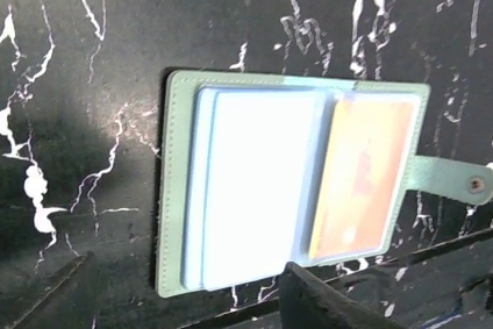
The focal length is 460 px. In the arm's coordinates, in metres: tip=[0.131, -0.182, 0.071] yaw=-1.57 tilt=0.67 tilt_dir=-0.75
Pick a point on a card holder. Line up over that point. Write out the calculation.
Card holder: at (286, 167)
Where the gripper would land: (123, 207)
Gap right in the picture ≈ 0.080 m
Gap up in the picture ≈ 0.009 m
Picture right, in the arm's axes = (cos(yaw), sin(yaw)) = (cos(-1.57), sin(-1.57)) = (0.001, -1.000)
Picture up, in the arm's axes = (-sin(yaw), cos(yaw)) = (1.000, 0.001)
Move = gap right * picture right + gap up * picture up = 0.080 * (0.001, -1.000) + 0.009 * (1.000, 0.001) = (0.009, -0.080) m
Goal = tip + move = (0.131, -0.182) + (0.009, -0.080) = (0.140, -0.262) m
Distance to move = sqrt(0.009^2 + (-0.080)^2) = 0.081 m
Already lined up (within 0.02 m)? 0.081 >= 0.02, so no
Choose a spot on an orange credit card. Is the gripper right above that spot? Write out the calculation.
Orange credit card: at (371, 127)
Where the gripper would land: (123, 207)
Gap right in the picture ≈ 0.133 m
Gap up in the picture ≈ 0.024 m
Picture right, in the arm's axes = (cos(yaw), sin(yaw)) = (cos(-1.57), sin(-1.57)) = (0.001, -1.000)
Picture up, in the arm's axes = (-sin(yaw), cos(yaw)) = (1.000, 0.001)
Move = gap right * picture right + gap up * picture up = 0.133 * (0.001, -1.000) + 0.024 * (1.000, 0.001) = (0.024, -0.133) m
Goal = tip + move = (0.131, -0.182) + (0.024, -0.133) = (0.155, -0.315) m
Distance to move = sqrt(0.024^2 + (-0.133)^2) = 0.135 m
Lined up (within 0.02 m)? 0.135 >= 0.02, so no
